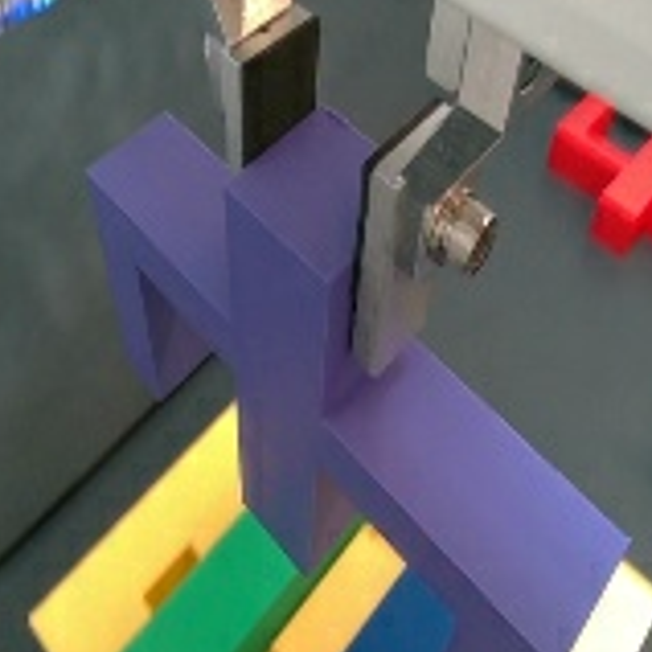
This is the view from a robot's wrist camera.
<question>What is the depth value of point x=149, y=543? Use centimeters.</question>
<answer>33.6 centimeters.</answer>
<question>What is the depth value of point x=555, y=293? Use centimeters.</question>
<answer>51.2 centimeters.</answer>
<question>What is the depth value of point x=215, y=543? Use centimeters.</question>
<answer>30.7 centimeters.</answer>
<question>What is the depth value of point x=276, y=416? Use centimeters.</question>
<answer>16.8 centimeters.</answer>
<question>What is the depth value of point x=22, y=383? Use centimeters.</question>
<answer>39.3 centimeters.</answer>
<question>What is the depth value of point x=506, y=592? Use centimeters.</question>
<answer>13.4 centimeters.</answer>
